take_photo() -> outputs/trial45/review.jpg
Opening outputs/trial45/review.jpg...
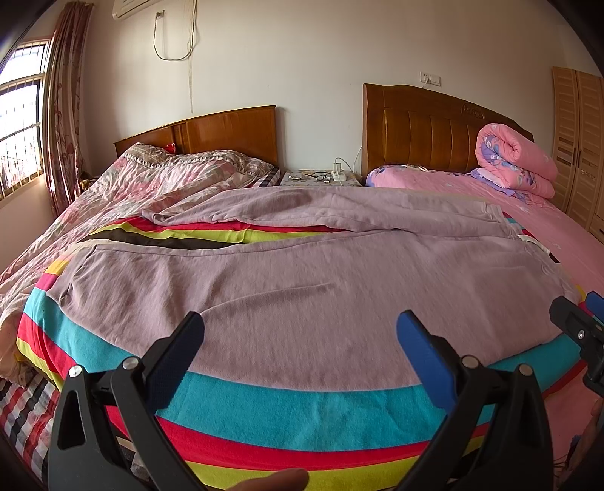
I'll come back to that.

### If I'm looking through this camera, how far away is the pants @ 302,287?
27.9 centimeters.

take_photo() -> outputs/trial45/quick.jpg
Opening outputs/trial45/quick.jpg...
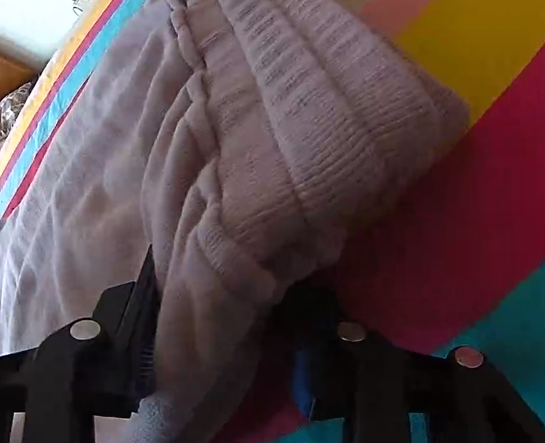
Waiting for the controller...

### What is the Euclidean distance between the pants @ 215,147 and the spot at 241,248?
3.7 centimeters.

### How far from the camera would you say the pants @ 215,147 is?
11.5 centimeters.

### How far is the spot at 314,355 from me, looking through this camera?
8.0 centimeters.

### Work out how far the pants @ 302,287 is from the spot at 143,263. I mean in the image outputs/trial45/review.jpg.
25.7 centimeters.

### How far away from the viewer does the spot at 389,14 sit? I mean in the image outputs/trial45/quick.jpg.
12.5 centimeters.

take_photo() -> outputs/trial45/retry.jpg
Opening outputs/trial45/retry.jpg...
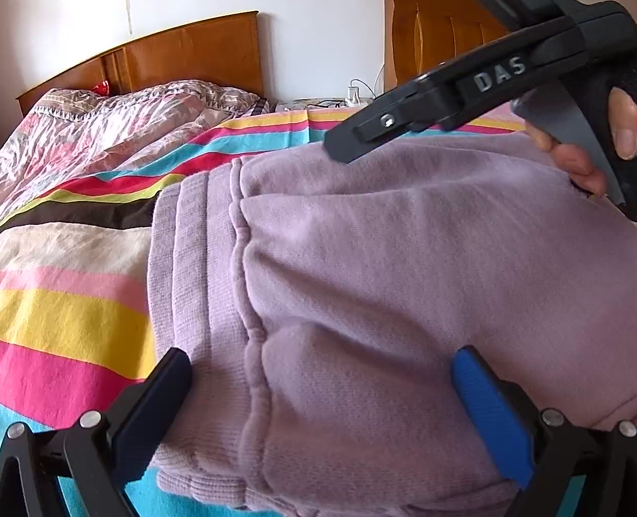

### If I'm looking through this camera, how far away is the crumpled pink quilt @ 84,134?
100.4 centimeters.

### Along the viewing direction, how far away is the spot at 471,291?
12.0 centimeters.

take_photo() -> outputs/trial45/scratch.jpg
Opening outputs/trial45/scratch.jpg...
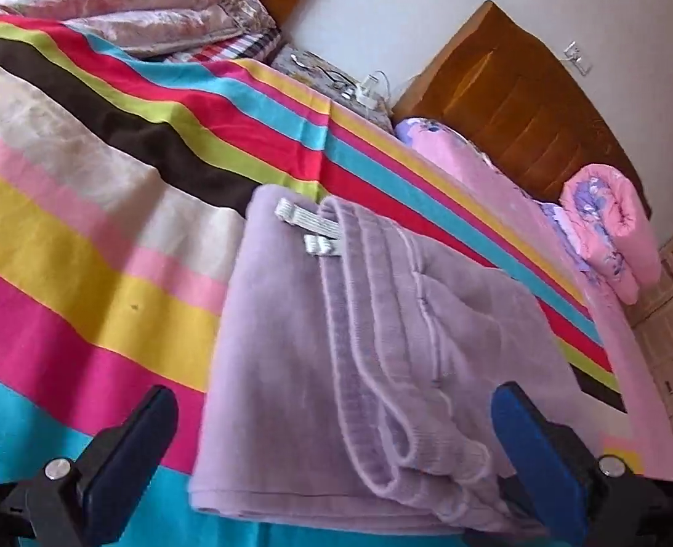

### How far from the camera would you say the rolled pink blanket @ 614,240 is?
132.0 centimeters.

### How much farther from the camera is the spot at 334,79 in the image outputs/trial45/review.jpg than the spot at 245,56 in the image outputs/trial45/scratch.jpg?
33.5 centimeters.

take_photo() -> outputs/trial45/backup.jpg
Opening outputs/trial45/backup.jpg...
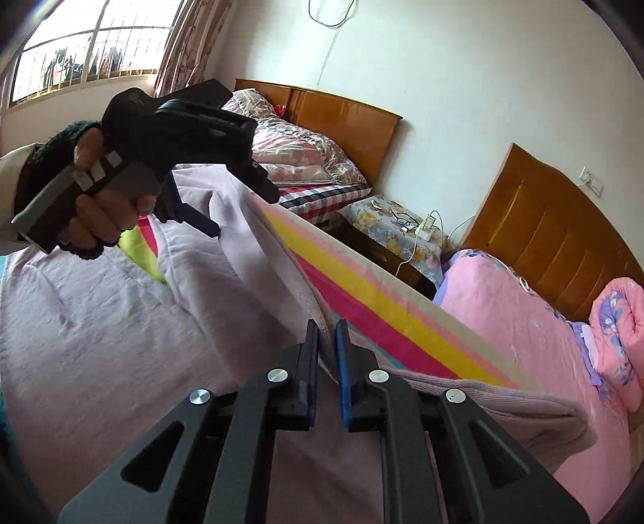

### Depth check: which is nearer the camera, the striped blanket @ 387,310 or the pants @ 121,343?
The pants.

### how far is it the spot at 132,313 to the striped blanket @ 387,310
30.7 centimeters.

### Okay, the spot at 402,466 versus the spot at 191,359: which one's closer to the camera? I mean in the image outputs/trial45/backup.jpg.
The spot at 402,466.

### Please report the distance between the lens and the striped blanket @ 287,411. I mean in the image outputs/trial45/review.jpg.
15.4 centimeters.

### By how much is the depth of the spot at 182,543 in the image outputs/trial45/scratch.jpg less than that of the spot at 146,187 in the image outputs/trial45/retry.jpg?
18.0 centimeters.

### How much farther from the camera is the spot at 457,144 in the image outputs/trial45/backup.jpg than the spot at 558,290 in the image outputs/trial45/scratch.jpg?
43.7 centimeters.

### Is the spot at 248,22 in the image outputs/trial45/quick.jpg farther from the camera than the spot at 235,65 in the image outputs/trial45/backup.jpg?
No.

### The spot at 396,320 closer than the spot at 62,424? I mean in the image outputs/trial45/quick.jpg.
No.

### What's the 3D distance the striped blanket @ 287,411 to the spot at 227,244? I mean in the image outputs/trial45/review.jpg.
28.1 centimeters.

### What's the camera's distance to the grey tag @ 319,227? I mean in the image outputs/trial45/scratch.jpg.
24.6 centimeters.

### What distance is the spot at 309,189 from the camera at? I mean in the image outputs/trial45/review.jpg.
53.5 centimeters.

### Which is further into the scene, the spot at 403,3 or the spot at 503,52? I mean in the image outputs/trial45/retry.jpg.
The spot at 403,3.

